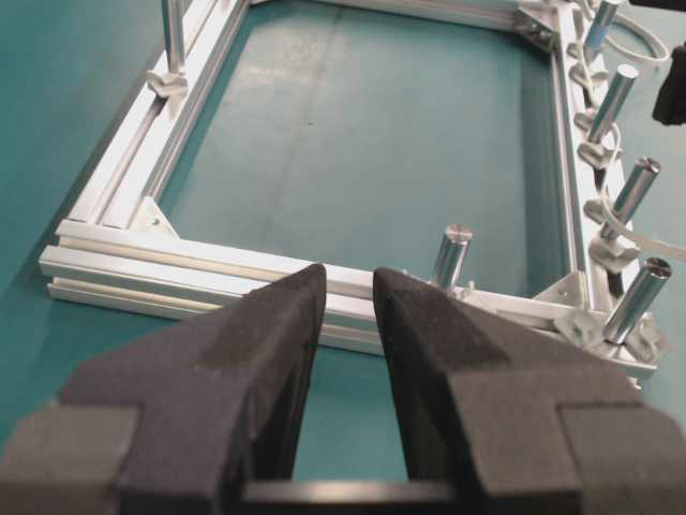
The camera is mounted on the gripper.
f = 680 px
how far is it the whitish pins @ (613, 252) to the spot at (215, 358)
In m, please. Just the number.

0.331

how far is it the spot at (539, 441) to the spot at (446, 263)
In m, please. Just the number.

0.268

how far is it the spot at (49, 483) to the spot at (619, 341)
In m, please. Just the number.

0.318

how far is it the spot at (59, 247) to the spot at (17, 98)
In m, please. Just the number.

0.172

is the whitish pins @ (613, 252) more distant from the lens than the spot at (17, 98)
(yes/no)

No

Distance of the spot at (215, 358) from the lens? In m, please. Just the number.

0.084

